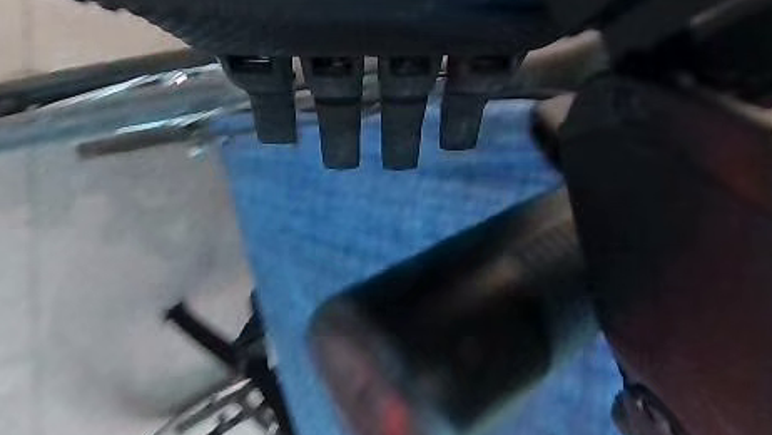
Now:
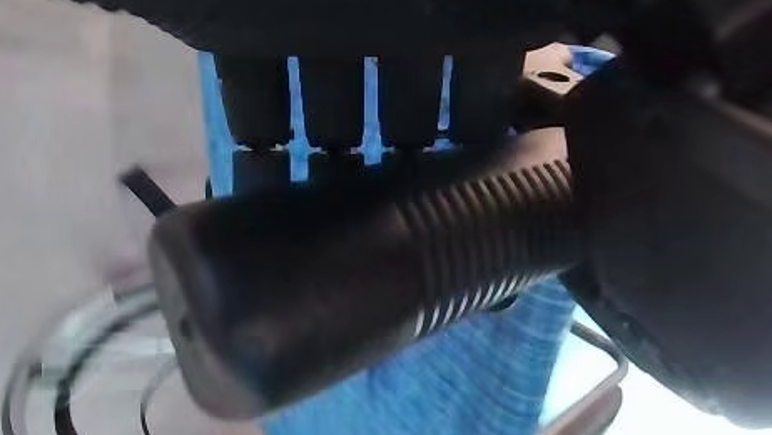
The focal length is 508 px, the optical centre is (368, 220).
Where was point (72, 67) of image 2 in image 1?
[105, 220]
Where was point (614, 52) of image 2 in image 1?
on the gripper
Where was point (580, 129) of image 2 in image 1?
on the gripper
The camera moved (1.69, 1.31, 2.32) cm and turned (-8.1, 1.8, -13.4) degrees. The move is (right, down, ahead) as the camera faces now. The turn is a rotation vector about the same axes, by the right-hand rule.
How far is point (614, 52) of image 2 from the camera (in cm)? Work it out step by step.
Match in image 1: it moves with the camera, so can't triangulate
Depth ≈ 6.6 cm
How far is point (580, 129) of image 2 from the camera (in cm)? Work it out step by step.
Match in image 1: it moves with the camera, so can't triangulate
Depth ≈ 7.5 cm
